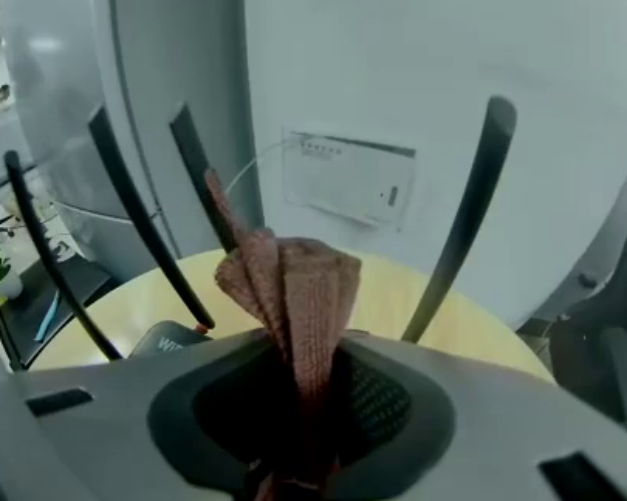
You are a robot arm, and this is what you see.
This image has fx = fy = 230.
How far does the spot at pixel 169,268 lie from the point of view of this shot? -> 0.160m
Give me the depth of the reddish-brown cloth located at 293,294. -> 0.082m
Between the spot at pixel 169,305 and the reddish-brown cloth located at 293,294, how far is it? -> 0.247m
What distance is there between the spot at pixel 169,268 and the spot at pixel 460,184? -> 0.524m
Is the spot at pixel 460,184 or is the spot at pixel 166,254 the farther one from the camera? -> the spot at pixel 460,184
